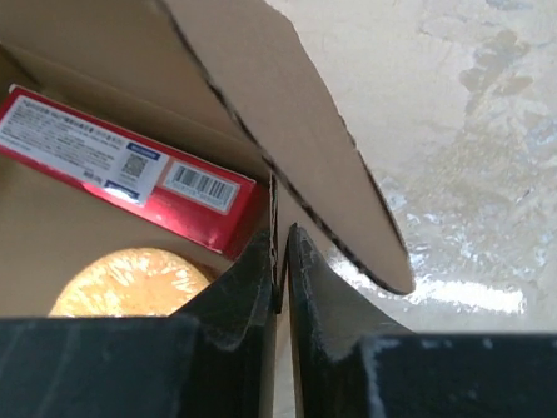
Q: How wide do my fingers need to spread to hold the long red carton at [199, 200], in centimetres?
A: approximately 4.5cm
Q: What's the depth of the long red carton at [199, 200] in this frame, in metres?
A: approximately 0.289m
